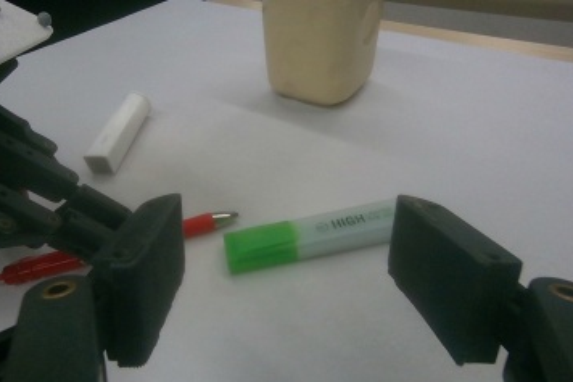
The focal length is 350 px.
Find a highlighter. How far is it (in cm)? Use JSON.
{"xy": [317, 234], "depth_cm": 19.4}
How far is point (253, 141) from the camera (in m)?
0.290
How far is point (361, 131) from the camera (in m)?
0.287
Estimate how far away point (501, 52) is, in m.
0.375
